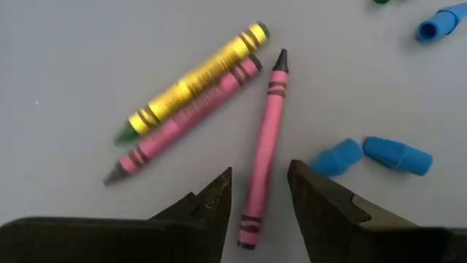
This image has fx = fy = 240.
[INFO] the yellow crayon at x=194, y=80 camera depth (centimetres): 10.7
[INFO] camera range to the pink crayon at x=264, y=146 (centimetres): 10.2
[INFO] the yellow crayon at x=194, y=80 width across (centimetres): 1.1
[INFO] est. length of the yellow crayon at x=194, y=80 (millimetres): 88
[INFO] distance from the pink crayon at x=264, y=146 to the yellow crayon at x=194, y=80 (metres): 0.043
